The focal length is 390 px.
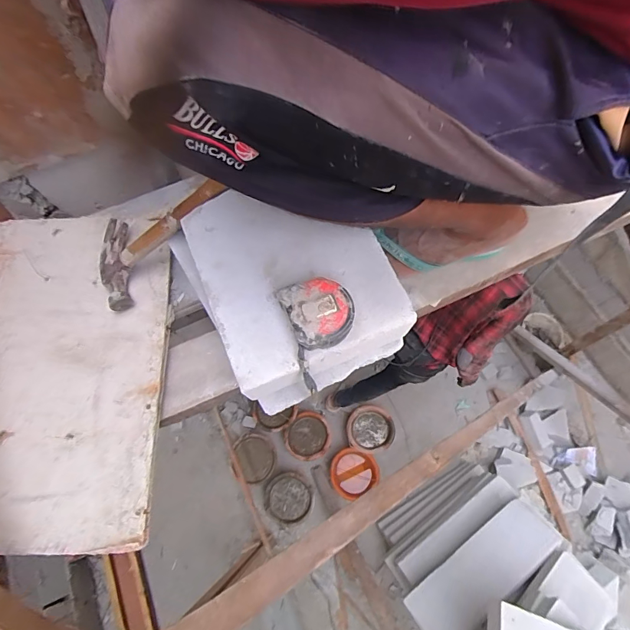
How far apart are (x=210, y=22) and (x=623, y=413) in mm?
2200

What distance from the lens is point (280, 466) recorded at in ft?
7.018

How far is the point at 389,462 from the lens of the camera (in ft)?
7.058

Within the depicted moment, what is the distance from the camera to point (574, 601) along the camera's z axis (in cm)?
125.0

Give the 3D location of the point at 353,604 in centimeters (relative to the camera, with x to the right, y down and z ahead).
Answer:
(19.3, 147.1, 198.0)

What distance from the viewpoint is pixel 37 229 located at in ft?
1.987

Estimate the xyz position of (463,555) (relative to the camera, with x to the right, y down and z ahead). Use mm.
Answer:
(571, 928, 1501)

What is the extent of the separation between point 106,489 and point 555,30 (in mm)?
600

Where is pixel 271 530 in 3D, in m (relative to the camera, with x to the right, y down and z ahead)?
(-0.232, 1.139, 2.057)

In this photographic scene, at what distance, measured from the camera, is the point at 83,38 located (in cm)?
56.4

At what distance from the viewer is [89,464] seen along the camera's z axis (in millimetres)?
475

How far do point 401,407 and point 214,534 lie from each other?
4.294 ft

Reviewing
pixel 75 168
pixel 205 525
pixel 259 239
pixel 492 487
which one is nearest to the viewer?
pixel 259 239

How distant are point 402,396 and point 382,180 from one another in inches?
84.53

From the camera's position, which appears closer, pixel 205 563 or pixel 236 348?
pixel 236 348

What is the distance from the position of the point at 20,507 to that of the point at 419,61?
0.610 m

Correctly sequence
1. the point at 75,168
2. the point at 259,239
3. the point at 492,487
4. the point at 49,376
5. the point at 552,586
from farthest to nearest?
the point at 492,487 > the point at 552,586 > the point at 75,168 > the point at 49,376 > the point at 259,239

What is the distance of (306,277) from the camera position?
1.384 ft

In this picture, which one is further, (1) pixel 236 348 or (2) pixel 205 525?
(2) pixel 205 525

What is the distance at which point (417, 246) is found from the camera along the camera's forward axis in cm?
54.5

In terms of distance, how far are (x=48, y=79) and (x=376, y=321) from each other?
635mm

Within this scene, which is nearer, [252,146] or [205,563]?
[252,146]

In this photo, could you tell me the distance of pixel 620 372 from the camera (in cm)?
231.5
